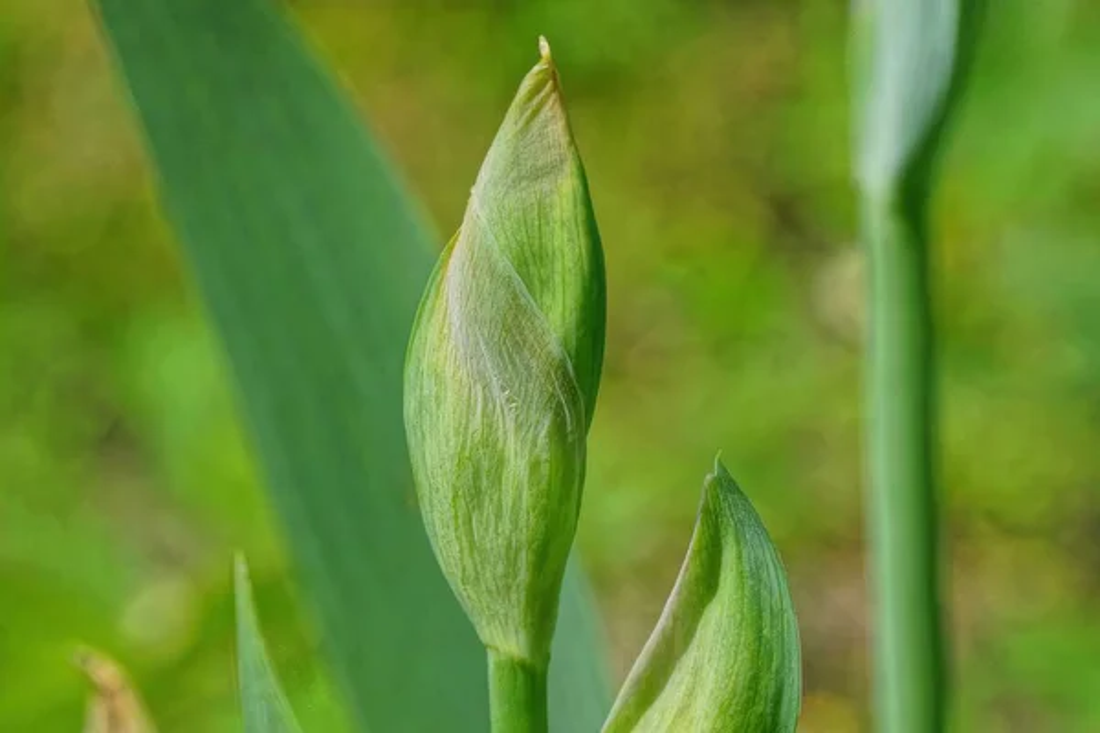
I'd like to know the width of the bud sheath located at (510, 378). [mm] 19 millimetres
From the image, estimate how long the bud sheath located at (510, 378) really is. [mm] 60 millimetres
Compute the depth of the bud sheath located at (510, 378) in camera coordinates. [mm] 227 millimetres
